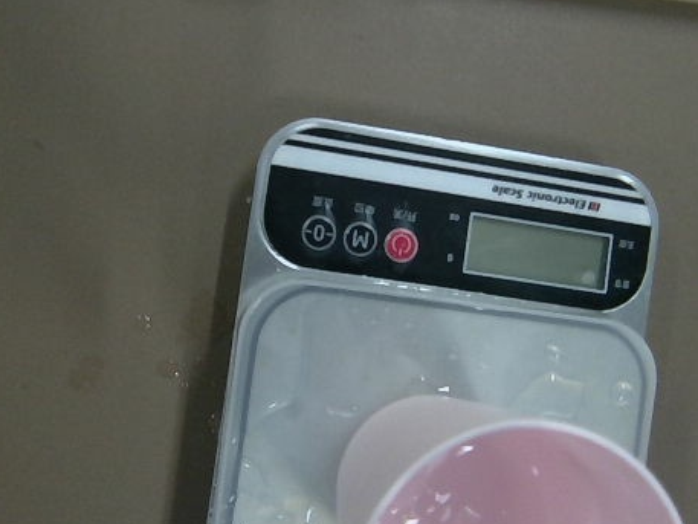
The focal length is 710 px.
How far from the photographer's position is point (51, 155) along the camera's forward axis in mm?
246

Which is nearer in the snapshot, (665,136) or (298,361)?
(298,361)

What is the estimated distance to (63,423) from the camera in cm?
25.0

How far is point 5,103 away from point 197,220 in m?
0.08

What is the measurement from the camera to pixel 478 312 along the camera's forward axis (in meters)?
0.23

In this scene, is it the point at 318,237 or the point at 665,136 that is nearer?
the point at 318,237

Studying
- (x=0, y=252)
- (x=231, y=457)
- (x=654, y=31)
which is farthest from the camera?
(x=654, y=31)

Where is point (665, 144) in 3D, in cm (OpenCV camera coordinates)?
(12.6, -4.7, 28.6)

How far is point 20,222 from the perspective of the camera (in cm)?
24.5

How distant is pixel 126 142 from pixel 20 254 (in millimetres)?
54

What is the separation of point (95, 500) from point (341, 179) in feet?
0.47

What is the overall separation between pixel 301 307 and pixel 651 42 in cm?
17.9

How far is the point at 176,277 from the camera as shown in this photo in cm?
25.4

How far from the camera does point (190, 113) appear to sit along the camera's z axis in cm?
25.3

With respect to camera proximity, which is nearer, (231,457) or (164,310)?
(231,457)

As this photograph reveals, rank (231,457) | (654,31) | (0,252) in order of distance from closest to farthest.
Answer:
(231,457), (0,252), (654,31)

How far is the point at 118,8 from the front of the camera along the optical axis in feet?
0.81

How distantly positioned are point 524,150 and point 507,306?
72 mm

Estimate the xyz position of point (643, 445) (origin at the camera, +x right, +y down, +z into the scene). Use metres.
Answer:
(0.100, 0.062, 0.247)

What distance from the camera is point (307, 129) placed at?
24.0 centimetres

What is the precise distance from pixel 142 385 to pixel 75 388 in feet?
0.08

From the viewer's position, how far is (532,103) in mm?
276

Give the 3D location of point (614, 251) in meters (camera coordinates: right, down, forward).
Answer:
(0.096, -0.004, 0.261)
